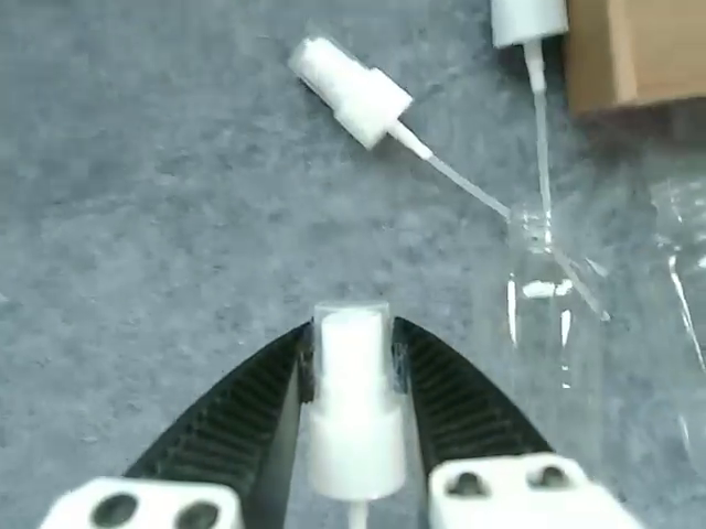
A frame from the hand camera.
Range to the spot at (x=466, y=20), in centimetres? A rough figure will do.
17 centimetres
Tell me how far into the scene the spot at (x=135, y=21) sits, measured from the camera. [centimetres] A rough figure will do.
18 centimetres
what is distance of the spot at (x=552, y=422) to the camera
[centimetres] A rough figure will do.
20 centimetres
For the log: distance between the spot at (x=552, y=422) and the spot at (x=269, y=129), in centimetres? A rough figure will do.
16 centimetres
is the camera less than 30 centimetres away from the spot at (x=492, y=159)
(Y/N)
Y
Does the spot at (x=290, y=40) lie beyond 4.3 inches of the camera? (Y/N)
Y
